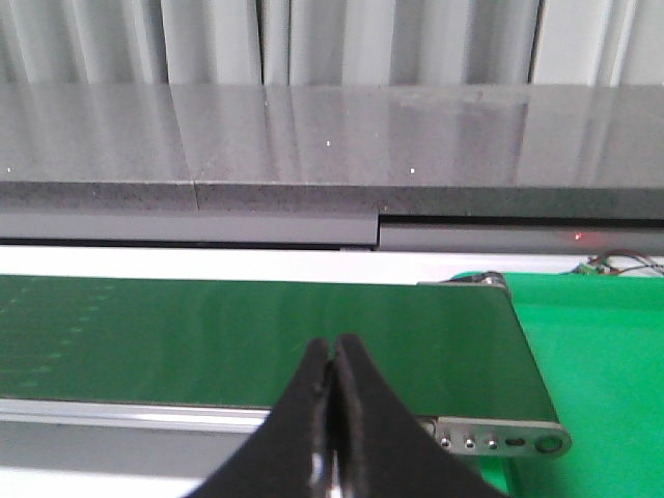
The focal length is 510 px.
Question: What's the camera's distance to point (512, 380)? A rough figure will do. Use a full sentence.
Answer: The z-distance from the camera to point (512, 380) is 341 mm.

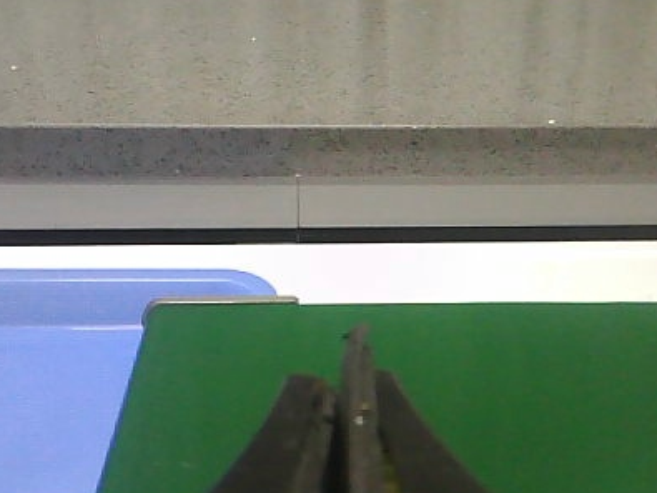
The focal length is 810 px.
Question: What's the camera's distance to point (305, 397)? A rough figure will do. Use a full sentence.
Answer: The z-distance from the camera to point (305, 397) is 108 mm.

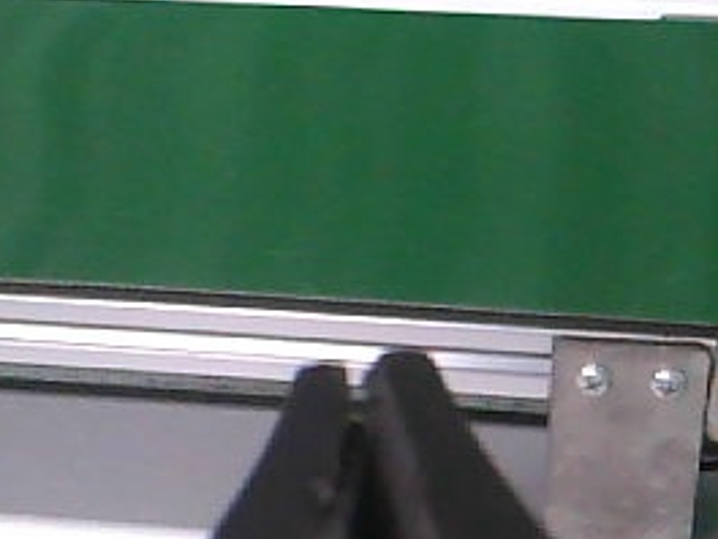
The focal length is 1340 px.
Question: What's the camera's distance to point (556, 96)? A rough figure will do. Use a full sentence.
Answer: The z-distance from the camera to point (556, 96) is 370 mm.

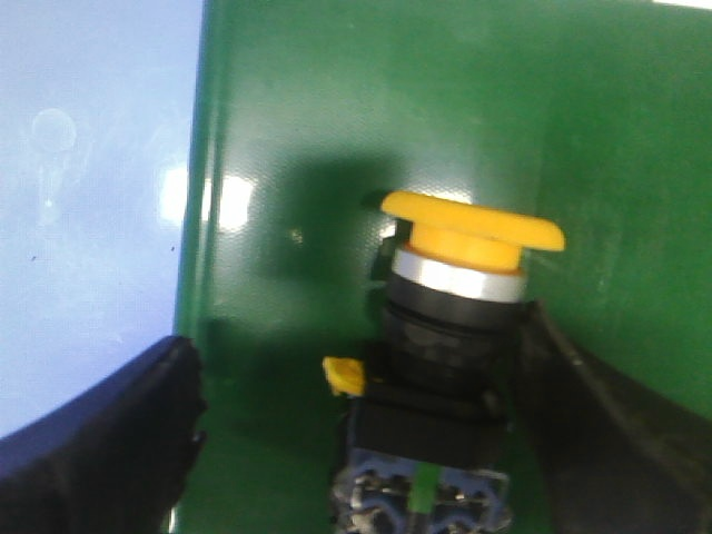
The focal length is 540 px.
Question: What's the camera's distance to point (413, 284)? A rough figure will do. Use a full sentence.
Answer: The z-distance from the camera to point (413, 284) is 115 mm.

